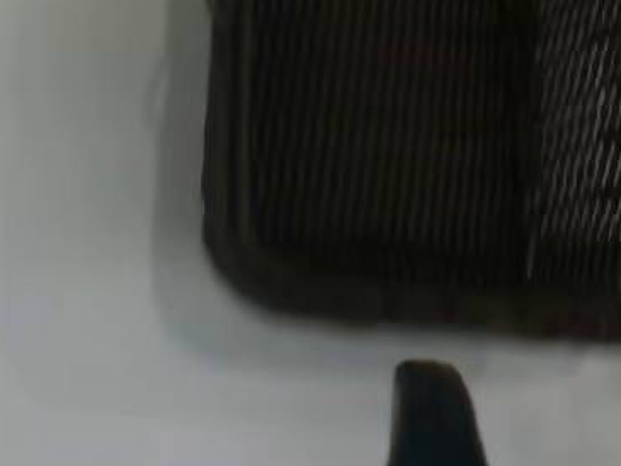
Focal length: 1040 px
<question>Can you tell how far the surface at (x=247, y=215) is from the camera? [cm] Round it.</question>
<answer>Roughly 36 cm</answer>
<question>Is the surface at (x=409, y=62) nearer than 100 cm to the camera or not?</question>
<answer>Yes</answer>
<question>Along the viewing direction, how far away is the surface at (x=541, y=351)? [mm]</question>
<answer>Roughly 479 mm</answer>
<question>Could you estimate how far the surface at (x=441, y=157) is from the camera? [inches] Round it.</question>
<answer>Roughly 19 in</answer>
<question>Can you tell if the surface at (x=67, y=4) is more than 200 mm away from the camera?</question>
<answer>Yes</answer>
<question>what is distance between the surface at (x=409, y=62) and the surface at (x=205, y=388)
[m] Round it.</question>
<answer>Roughly 0.17 m</answer>
